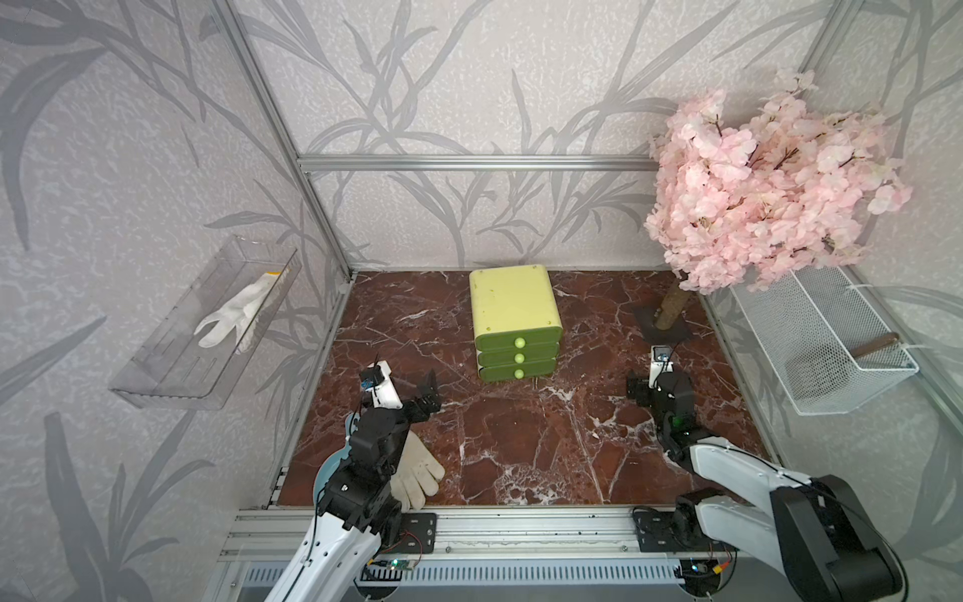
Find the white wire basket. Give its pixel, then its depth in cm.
(823, 338), 64.1 cm
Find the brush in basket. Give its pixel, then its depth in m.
(817, 375), 0.870 m
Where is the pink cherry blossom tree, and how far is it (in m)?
(744, 197), 0.680 m
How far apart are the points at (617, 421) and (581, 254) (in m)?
0.56
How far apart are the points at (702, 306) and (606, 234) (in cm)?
38.1
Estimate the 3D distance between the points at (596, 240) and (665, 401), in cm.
63.1
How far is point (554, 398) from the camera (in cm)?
94.5
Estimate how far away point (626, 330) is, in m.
1.08
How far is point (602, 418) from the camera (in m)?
0.91
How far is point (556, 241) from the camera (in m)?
1.19
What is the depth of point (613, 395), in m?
0.95
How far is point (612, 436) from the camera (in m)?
0.88
